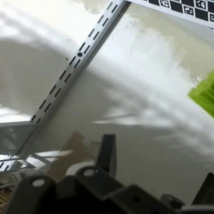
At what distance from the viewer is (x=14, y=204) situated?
98 mm

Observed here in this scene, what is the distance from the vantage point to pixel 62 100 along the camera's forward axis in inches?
21.54

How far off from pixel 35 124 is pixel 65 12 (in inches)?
8.94

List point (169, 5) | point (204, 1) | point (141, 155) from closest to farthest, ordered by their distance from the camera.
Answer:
point (204, 1), point (169, 5), point (141, 155)

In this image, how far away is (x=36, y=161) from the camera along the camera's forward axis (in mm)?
530

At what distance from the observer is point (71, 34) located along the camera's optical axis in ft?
1.844

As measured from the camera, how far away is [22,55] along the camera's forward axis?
0.564m

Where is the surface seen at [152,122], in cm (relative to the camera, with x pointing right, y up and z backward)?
(8.6, -2.8, -52.5)

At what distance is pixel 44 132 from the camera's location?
1.769 ft

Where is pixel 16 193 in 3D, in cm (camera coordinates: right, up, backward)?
(-3.2, -3.1, -10.4)

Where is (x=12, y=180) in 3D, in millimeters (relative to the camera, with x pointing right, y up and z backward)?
(-125, -98, -395)

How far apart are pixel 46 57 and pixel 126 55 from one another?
0.151 meters

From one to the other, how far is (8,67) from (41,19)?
0.369ft

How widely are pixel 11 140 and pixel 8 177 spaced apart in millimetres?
84

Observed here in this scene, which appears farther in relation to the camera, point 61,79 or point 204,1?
point 61,79

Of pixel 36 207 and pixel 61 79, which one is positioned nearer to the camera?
pixel 36 207

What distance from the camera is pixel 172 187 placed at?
0.500 m

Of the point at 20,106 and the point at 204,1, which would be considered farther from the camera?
the point at 20,106

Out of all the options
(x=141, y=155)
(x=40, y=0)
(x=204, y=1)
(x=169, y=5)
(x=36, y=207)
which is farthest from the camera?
(x=40, y=0)

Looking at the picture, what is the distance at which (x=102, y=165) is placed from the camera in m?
0.123

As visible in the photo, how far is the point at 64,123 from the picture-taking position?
0.539 m

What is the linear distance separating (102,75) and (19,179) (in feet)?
0.795

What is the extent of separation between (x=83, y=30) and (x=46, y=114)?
17.8 cm
